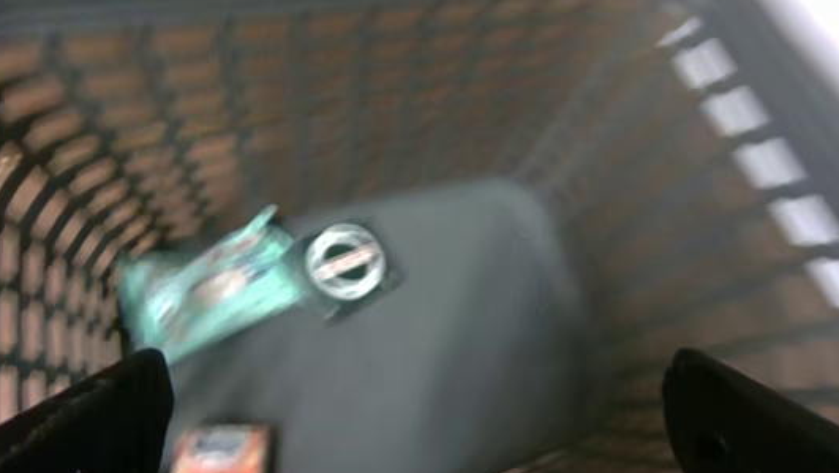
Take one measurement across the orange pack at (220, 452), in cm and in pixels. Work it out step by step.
Physical size ≈ 6.0 cm
Edge pixels: (177, 452), (270, 452)
Size in pixels = 270 − 177 = 93 px
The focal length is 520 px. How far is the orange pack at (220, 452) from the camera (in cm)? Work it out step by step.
Depth = focal length × physical size ÷ size in pixels = 520 × 6.0 ÷ 93 = 33.5 cm
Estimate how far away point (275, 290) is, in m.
0.376
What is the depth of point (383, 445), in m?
0.366
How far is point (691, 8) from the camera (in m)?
0.309
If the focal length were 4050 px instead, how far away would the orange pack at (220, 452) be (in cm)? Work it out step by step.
Depth = focal length × physical size ÷ size in pixels = 4050 × 6.0 ÷ 93 = 261.3 cm
